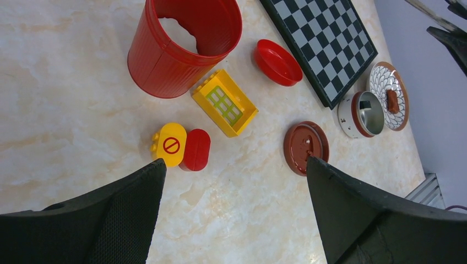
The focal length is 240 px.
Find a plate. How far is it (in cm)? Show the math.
Pixel: (385, 81)
Edge pixels: (375, 64), (405, 126)
Apparent span = √((405 - 375)² + (126 - 64)²) = 69 px
Real span ≈ 20.1 cm
Depth = focal length · real span / apparent span = 240 · 20.1 / 69 = 69.9 cm
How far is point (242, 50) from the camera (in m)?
0.465
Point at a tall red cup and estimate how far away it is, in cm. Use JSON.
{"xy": [167, 69], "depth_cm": 27.3}
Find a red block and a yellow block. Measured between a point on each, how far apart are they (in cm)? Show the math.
Red block: pixel (196, 148), depth ≈ 35.2 cm
Yellow block: pixel (169, 138), depth ≈ 33.3 cm
Difference in the image plane ≈ 3.8 cm
Depth difference = 35.2 - 33.3 = 1.9 cm
Distance = √(difference in the image plane² + depth difference²) = √(3.8² + 1.9²) = 4.2 cm
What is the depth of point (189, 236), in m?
0.357
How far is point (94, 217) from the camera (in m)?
0.073
